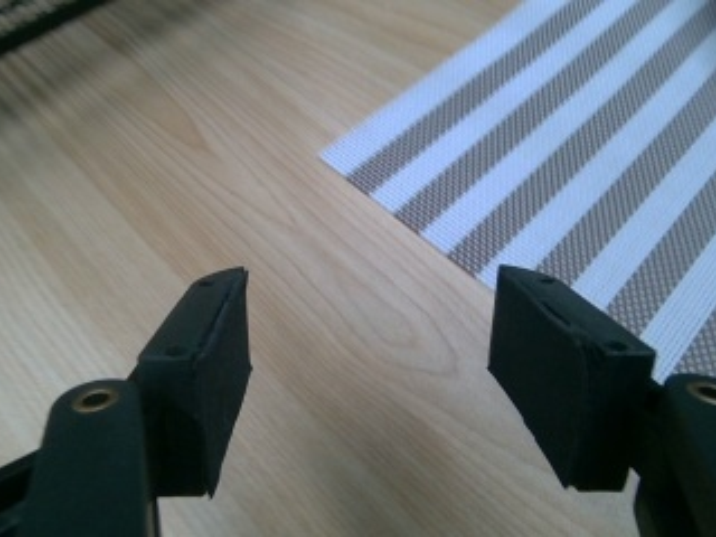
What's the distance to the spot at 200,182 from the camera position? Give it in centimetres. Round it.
17

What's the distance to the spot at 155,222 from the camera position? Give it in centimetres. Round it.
16

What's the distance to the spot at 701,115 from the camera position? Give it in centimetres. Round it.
19

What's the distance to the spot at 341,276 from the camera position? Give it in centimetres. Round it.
15

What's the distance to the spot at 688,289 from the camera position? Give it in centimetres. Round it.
15

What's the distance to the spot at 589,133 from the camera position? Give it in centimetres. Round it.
18

